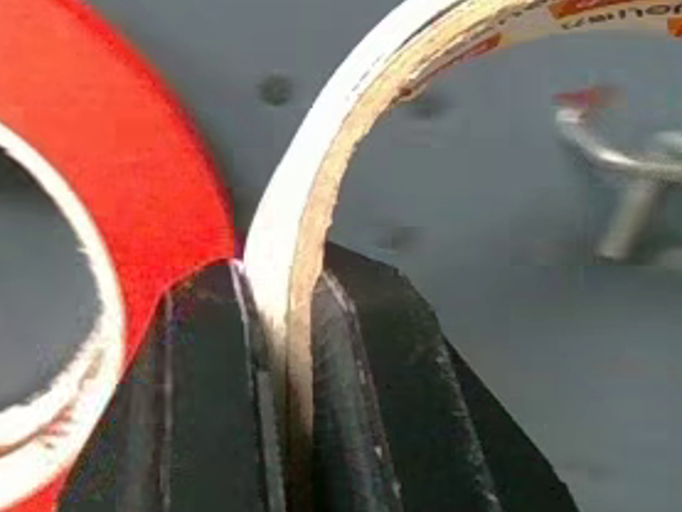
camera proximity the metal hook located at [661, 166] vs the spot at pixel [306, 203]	the spot at pixel [306, 203]
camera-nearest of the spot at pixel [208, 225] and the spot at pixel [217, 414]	the spot at pixel [217, 414]
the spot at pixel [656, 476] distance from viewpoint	19 centimeters
